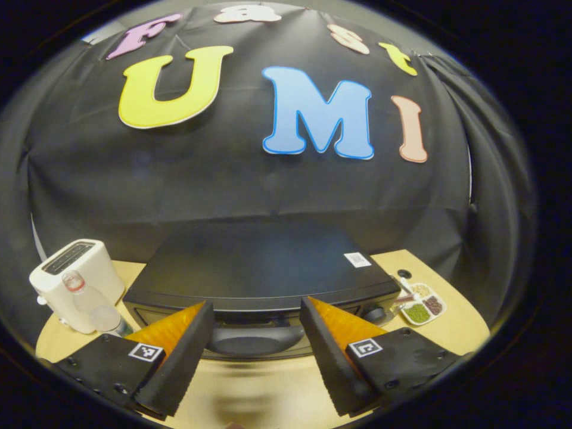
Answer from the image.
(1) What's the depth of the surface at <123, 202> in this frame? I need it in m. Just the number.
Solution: 0.38
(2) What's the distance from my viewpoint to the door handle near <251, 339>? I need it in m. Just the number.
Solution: 0.13
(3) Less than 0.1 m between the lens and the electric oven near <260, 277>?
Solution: no
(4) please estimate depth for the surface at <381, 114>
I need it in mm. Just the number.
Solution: 506
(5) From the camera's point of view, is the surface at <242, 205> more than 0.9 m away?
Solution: no
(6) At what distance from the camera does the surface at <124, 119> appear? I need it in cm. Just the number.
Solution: 31
